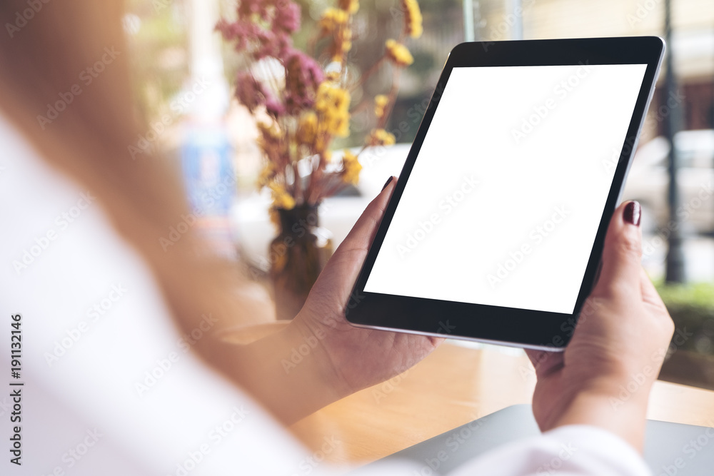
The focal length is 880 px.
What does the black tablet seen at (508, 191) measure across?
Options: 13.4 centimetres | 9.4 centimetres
13.4 centimetres
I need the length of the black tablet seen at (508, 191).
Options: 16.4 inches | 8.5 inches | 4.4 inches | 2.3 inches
8.5 inches
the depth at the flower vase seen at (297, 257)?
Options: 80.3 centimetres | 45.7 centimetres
80.3 centimetres
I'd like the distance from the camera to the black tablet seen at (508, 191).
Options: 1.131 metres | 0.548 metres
0.548 metres
